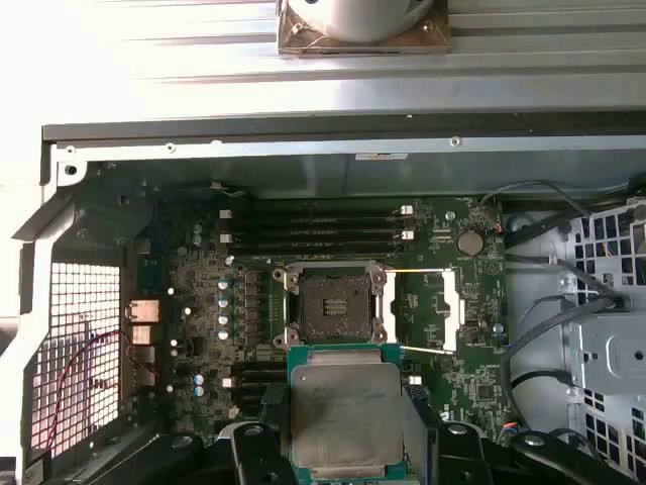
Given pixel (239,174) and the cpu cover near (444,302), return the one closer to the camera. pixel (239,174)
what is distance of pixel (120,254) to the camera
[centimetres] 30 centimetres
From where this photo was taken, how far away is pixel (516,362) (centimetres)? 34 centimetres
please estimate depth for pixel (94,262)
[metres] 0.27 metres
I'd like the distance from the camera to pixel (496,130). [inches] 8 inches
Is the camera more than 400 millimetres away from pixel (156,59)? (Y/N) N
